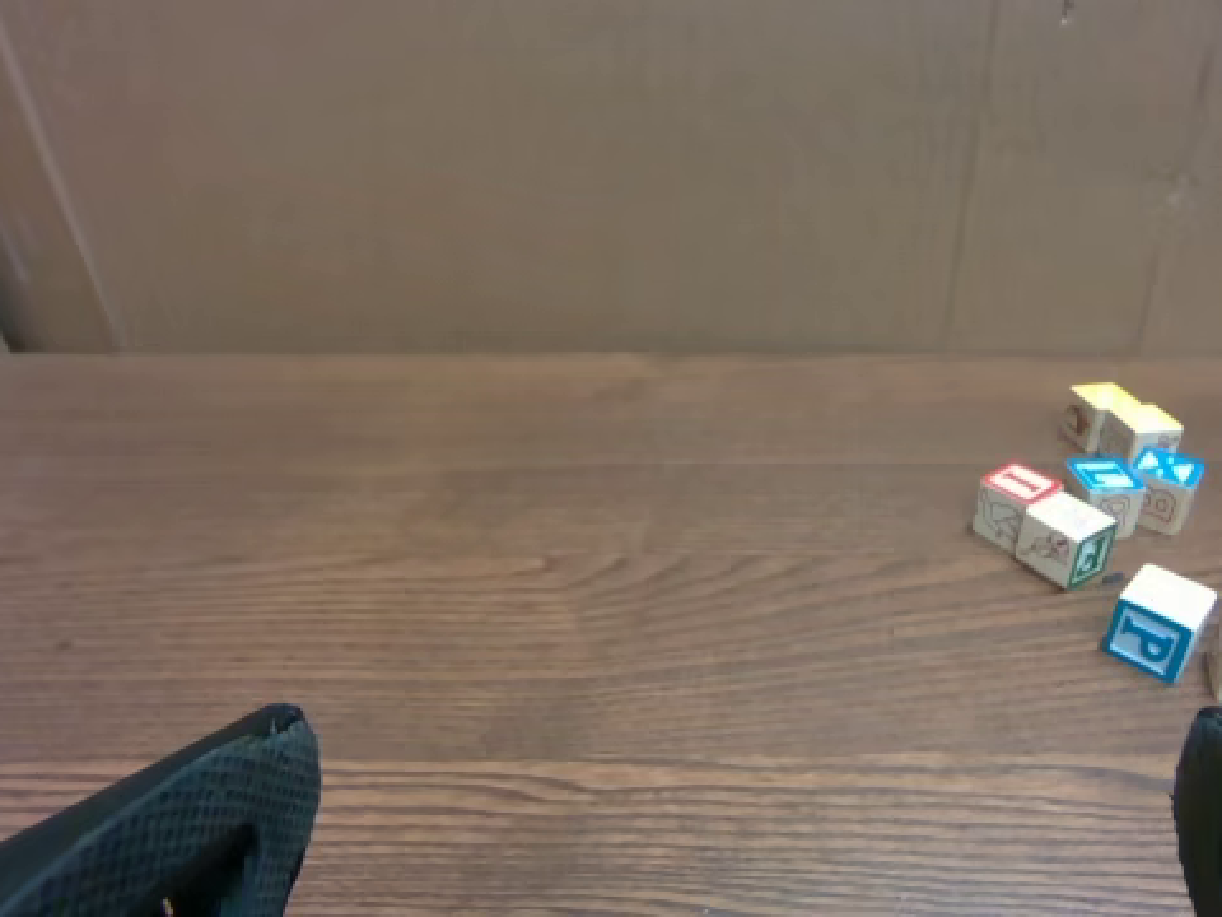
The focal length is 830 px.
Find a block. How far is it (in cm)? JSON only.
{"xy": [1164, 607], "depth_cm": 32.4}
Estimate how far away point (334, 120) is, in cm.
55.1
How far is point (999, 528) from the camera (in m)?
0.403
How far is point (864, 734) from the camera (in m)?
0.306
